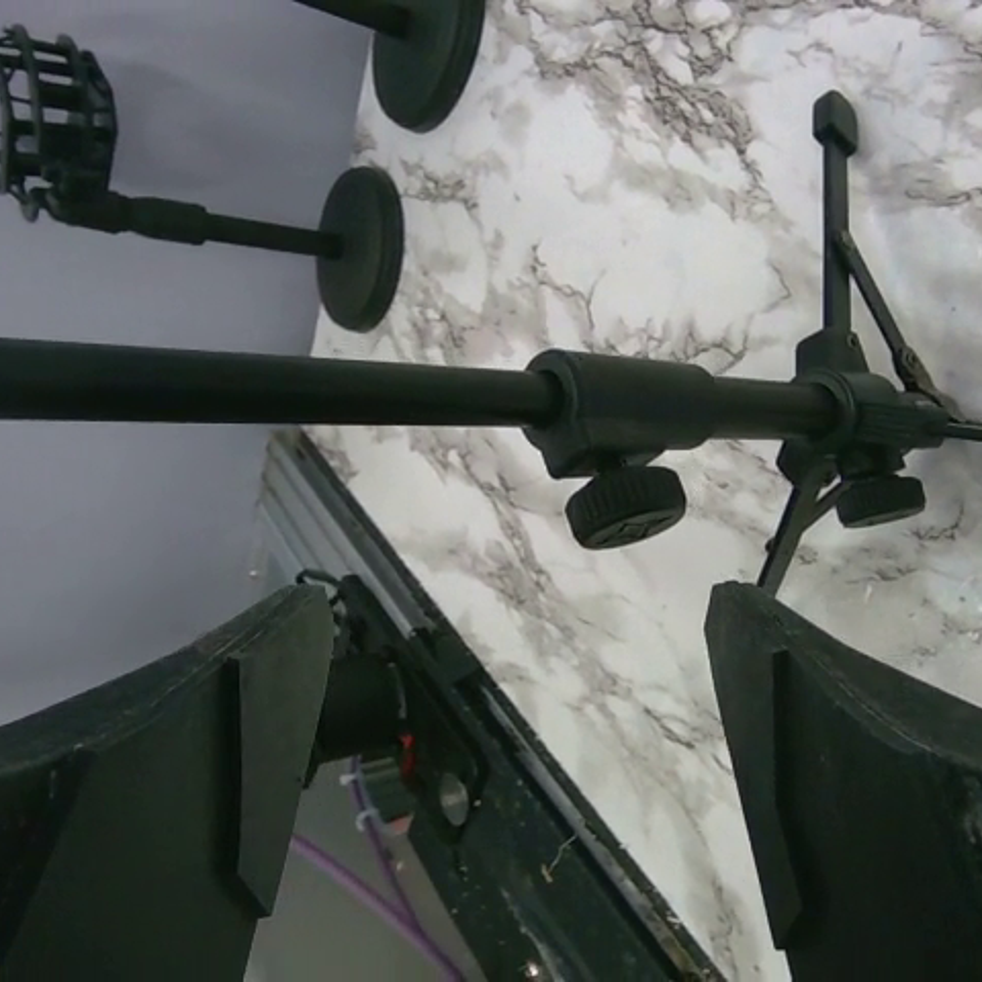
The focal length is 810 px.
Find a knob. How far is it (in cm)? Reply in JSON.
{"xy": [625, 506], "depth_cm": 15.7}
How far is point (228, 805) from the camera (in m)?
0.10
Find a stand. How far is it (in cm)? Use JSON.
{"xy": [426, 39], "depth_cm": 45.0}
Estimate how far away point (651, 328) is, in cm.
34.4
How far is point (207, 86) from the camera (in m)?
0.54
